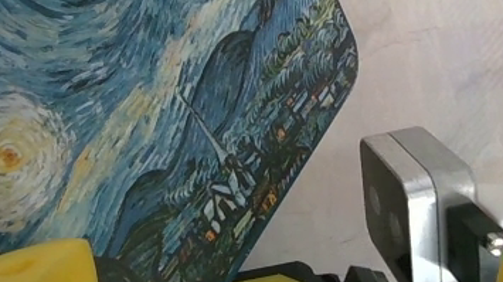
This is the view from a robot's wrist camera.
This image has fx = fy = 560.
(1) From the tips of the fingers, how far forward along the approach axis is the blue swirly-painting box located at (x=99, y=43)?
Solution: It's 3.2 centimetres.
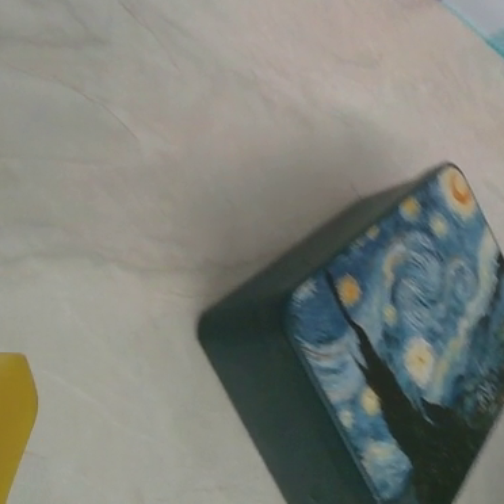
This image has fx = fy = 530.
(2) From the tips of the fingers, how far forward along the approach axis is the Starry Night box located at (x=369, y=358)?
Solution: It's 10.8 centimetres.
